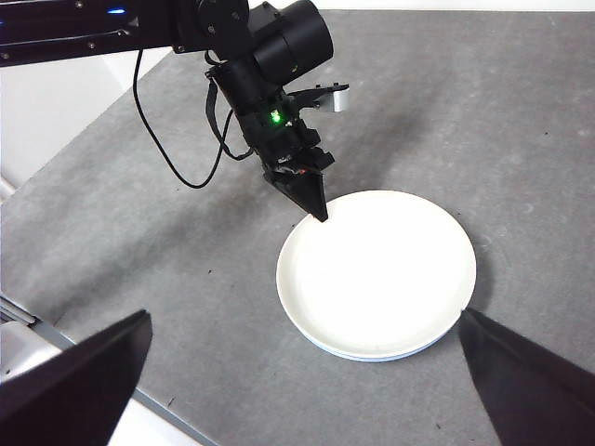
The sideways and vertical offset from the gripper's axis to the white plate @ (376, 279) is 8 centimeters to the right and 15 centimeters down.
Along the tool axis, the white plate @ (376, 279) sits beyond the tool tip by 30 centimeters.
